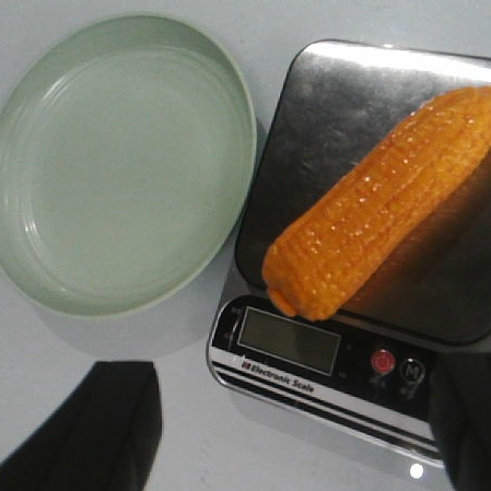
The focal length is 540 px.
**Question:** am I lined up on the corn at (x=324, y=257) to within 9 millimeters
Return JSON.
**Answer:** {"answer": false}

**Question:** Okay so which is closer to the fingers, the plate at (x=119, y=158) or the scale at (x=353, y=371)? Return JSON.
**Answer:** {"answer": "scale"}

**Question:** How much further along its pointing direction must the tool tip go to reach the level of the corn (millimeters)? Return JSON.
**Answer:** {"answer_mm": 121}

